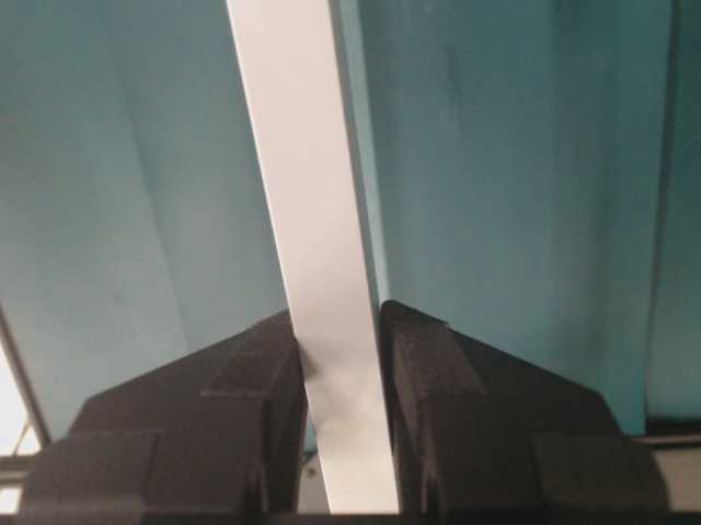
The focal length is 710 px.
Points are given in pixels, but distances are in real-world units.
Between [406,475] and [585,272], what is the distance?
1.240 feet

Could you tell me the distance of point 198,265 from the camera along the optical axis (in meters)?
0.495

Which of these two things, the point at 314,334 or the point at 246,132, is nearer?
the point at 314,334

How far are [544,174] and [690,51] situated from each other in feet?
0.342

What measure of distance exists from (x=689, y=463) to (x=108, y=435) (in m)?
0.507

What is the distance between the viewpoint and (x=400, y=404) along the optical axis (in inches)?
4.57

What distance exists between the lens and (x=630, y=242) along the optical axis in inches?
17.70

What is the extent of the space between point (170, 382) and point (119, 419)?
0.041ft

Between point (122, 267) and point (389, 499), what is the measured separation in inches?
16.05

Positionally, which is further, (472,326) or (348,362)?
(472,326)

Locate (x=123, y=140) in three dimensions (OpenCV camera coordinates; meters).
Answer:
(-0.145, -0.086, 0.464)

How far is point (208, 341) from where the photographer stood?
1.701 ft

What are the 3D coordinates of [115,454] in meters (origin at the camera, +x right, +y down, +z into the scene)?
(-0.025, 0.020, 0.078)

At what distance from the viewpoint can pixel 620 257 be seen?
455mm

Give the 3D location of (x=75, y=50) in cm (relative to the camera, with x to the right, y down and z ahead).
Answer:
(-16.8, -13.8, 44.0)

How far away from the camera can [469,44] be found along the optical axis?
424mm

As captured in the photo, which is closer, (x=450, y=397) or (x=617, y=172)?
(x=450, y=397)

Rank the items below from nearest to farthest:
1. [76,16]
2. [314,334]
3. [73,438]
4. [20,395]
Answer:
[73,438] → [314,334] → [76,16] → [20,395]

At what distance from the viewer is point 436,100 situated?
1.436 ft

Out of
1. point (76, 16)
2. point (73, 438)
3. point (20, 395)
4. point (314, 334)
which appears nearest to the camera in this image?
point (73, 438)

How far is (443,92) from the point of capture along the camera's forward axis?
43.6 centimetres

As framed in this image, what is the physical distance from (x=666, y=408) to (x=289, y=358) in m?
0.464

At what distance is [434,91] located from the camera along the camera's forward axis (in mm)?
435
